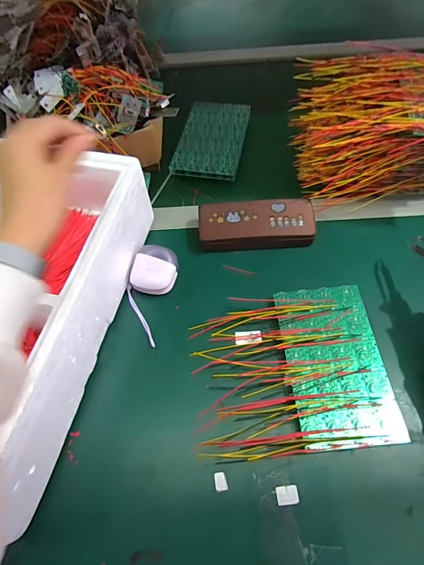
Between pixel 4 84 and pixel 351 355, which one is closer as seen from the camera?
pixel 351 355

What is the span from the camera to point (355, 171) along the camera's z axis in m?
0.43

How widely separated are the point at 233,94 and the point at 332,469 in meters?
0.71

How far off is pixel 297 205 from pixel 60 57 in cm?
39.3

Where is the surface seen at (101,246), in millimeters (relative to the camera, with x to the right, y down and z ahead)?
(-114, -37, 348)

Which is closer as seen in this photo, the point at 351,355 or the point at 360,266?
the point at 351,355

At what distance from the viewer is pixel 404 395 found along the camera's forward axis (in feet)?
1.18

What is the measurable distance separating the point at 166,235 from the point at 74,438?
27.5 centimetres

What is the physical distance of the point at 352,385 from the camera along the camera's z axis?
356 mm

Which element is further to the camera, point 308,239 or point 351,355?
point 308,239

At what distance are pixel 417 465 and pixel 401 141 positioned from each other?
0.35 metres

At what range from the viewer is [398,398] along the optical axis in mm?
361

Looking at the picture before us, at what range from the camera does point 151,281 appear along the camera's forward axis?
417 mm

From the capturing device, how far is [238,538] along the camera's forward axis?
30.5cm

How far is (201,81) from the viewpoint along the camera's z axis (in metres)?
0.71

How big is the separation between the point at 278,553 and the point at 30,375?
0.874ft

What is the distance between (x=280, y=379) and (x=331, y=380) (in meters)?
0.05

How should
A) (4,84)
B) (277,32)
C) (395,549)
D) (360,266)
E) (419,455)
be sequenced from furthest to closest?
(277,32) → (4,84) → (360,266) → (419,455) → (395,549)

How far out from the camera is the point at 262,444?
1.102ft

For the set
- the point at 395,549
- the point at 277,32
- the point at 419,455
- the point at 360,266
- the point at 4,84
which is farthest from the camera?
the point at 277,32

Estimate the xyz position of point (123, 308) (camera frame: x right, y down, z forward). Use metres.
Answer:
(-0.112, 0.033, 0.424)

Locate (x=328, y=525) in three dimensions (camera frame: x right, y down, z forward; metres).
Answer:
(0.107, 0.222, 0.307)

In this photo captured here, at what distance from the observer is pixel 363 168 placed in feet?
1.39
